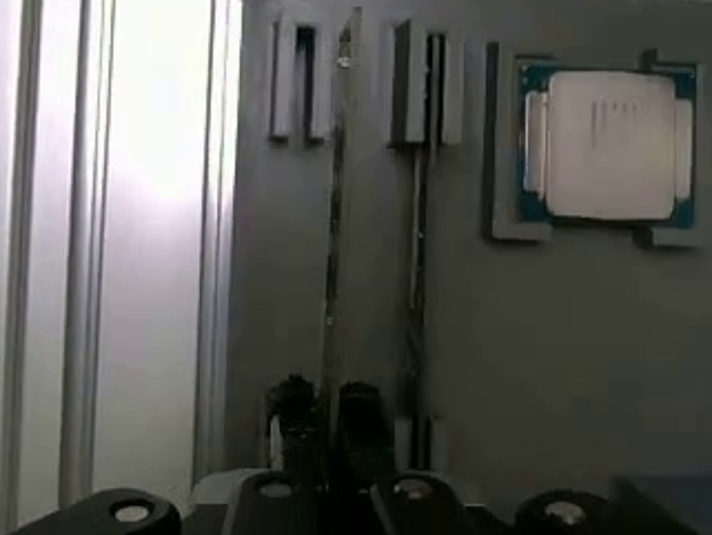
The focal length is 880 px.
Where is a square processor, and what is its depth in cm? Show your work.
Position in the image: (604, 147)
Opposite edges: (521, 140), (692, 147)
Apparent size = sqrt((692 - 521)^2 + (147 - 140)^2) = 171 px
True size ≈ 5.0 cm
Depth = focal length * true size / apparent size = 880 * 5.0 / 171 = 25.7 cm
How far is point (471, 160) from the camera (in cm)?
26.2
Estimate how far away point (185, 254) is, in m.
0.26
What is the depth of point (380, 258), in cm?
26.0
